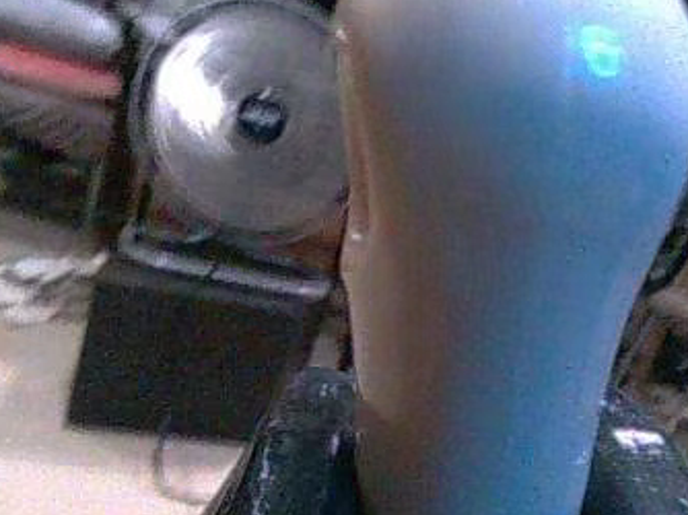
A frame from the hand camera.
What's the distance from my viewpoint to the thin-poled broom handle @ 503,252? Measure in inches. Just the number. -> 2.2
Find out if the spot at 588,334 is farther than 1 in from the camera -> yes
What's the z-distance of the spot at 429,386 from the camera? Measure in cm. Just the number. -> 6.0
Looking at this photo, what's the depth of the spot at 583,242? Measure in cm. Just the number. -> 5.7
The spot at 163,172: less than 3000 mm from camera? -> yes
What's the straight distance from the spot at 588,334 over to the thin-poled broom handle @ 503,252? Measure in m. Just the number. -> 0.009
